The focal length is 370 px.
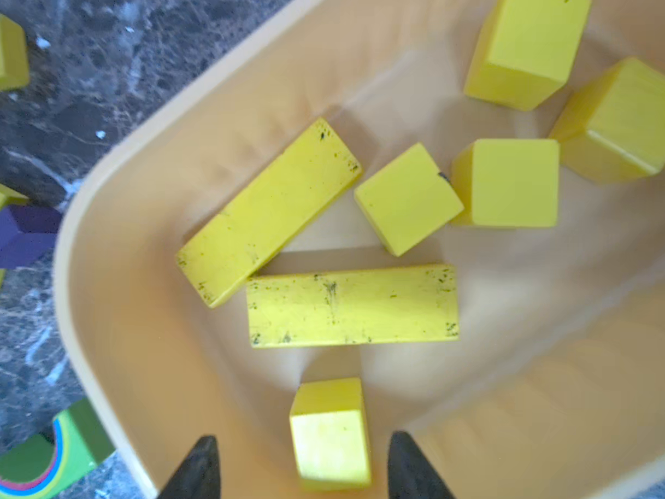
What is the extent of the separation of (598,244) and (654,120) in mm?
50

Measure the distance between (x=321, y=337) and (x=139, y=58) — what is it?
160mm

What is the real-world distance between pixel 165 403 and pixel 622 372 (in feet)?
0.556

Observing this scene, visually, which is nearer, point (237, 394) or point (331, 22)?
point (331, 22)

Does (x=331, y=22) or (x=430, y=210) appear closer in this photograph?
(x=331, y=22)

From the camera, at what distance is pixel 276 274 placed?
17.7 centimetres

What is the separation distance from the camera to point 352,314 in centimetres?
16.1

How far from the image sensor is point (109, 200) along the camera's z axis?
0.119m

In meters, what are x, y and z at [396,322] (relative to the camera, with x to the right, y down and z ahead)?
(0.026, 0.029, 0.160)

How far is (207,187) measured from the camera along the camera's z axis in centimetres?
16.2

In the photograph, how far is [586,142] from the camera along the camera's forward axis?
0.475ft

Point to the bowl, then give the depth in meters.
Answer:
[120, 345], 0.130 meters

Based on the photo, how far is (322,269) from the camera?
0.578 ft

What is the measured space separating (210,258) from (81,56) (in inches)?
4.94

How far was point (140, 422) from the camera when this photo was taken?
0.123 meters

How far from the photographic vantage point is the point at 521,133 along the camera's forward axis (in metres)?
0.170

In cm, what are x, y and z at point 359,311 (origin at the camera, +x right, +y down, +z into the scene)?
(1.1, 2.5, 16.0)

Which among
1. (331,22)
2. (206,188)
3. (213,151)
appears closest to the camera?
(331,22)
